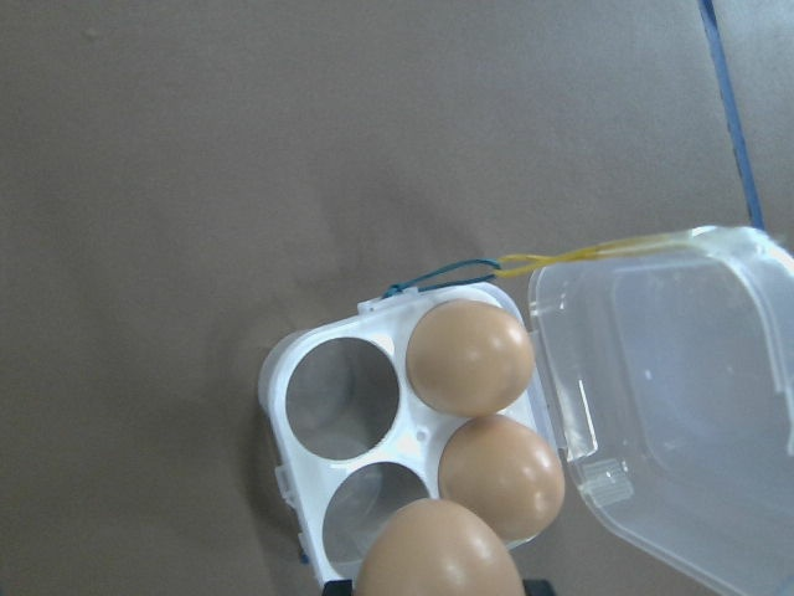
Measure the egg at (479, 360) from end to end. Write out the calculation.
True size ≈ 4.5 cm
Endpoints: (409, 345), (531, 372)
Size in pixels = sqrt((531 - 409)^2 + (372 - 345)^2) = 125 px
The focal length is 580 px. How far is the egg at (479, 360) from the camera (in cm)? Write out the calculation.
Depth = focal length * true size / size in pixels = 580 * 4.5 / 125 = 20.9 cm
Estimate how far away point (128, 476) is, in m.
0.208
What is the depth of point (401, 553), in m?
0.150
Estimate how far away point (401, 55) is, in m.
0.255
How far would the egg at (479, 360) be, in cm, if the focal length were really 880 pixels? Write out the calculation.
Depth = focal length * true size / size in pixels = 880 * 4.5 / 125 = 31.7 cm
